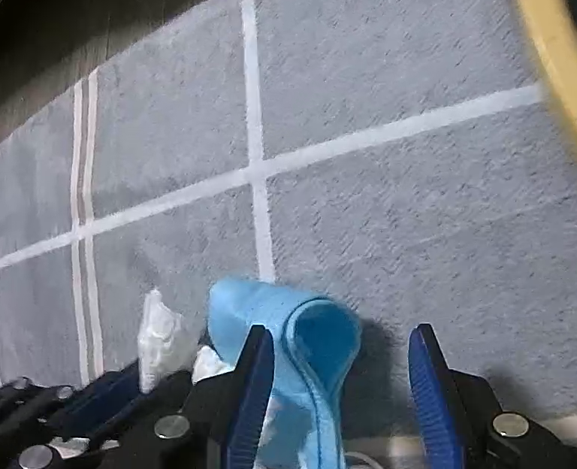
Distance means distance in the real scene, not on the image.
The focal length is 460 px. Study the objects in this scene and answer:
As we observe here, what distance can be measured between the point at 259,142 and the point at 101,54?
0.571m

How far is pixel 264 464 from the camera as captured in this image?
174mm

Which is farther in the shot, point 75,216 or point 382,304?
point 75,216

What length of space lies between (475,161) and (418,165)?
0.021 metres

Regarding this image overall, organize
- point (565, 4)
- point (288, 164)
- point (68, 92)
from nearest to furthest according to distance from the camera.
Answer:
point (565, 4) < point (288, 164) < point (68, 92)

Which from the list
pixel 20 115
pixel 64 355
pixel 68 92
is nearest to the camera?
pixel 64 355

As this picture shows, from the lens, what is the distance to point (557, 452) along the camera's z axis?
0.063 metres

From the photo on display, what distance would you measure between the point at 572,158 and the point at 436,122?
52 mm

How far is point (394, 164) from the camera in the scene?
6.59 inches

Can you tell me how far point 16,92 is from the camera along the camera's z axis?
2.491ft

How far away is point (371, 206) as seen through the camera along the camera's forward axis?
17.0 cm

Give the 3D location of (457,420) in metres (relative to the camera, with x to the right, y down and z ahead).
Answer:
(0.031, 0.035, 0.078)

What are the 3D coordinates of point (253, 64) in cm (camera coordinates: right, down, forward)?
(-1.8, -7.9, 20.5)

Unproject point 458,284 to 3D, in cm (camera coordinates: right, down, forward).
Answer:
(5.8, 1.7, 15.1)

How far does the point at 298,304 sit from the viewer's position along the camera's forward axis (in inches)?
5.44

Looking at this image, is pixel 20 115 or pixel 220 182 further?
pixel 20 115

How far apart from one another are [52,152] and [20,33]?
773 mm

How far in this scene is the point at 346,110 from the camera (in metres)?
0.180

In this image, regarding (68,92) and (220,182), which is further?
(68,92)

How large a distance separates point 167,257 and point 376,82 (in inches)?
4.86

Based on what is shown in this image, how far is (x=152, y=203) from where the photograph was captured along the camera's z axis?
0.738 ft

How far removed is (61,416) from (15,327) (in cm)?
14.9

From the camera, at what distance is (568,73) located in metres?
0.109
